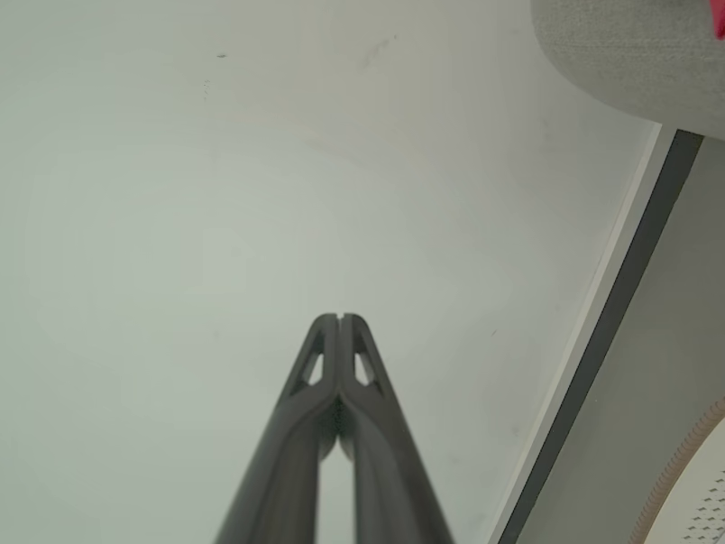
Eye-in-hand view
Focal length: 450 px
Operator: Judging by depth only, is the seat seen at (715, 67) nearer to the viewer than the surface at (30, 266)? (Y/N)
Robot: Y
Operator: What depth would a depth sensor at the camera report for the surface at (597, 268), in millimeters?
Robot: 624 millimetres
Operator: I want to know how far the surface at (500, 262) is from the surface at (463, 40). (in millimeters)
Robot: 277 millimetres
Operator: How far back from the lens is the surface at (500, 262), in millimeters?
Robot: 608 millimetres
